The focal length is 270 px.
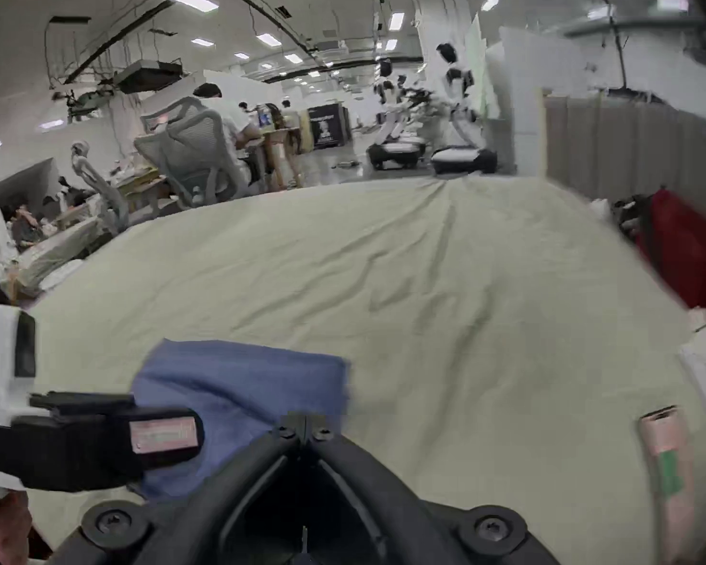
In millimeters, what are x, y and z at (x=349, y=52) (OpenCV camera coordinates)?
(185, -6101, 5625)

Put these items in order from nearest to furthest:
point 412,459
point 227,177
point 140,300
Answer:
point 412,459 < point 140,300 < point 227,177

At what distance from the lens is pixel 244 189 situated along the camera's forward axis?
137.7 cm

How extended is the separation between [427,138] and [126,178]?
3702 mm

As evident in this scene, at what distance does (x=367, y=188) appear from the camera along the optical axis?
2.943ft

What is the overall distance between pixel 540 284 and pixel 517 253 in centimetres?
9.5

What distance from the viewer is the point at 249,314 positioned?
1.180 ft

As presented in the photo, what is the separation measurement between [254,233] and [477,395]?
1.967 feet

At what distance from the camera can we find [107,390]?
242 millimetres

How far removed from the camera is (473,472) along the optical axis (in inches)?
6.52

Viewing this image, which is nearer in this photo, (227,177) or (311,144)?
(227,177)

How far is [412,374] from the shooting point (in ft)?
0.838

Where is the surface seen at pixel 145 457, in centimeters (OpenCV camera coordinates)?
(-10.4, 9.2, 9.3)

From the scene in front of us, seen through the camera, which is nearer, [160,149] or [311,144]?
[160,149]

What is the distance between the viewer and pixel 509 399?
21.5cm

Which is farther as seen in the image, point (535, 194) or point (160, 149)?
point (160, 149)

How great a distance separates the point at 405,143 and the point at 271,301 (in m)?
3.760

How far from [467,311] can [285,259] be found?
1.067ft

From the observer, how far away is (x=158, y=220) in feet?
3.381

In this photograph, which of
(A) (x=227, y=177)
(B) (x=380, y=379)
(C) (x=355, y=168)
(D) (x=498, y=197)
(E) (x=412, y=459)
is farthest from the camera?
(C) (x=355, y=168)

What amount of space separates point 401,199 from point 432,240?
28.0 cm

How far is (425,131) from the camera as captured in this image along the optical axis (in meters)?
3.412

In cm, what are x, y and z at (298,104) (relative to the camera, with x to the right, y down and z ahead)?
(-130.0, -485.5, 631.2)
